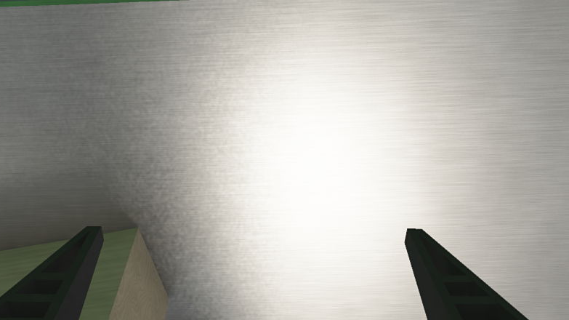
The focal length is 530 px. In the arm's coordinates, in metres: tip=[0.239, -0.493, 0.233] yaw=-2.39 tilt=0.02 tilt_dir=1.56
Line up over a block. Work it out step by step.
Block: at (110, 300)
Going straight down, the gripper lands at: (260, 21)
Gap right in the image ~ -0.074 m
Gap up in the image ~ -0.124 m
Image right, in the arm's axes = (cos(yaw), sin(yaw)) = (cos(-2.39), sin(-2.39)) = (-0.731, -0.683)
Image up, in the arm's axes = (-sin(yaw), cos(yaw)) = (0.683, -0.731)
Move = gap right * image right + gap up * image up = -0.074 * (-0.731, -0.683) + (-0.124) * (0.683, -0.731) = (-0.031, 0.141) m
New position = tip + move = (0.239, -0.493) + (-0.031, 0.141) = (0.208, -0.352) m
Length of the move = sqrt((-0.031)**2 + 0.141**2) = 0.144 m
Lined up already (within 0.02 m)? 0.144 >= 0.02, so no
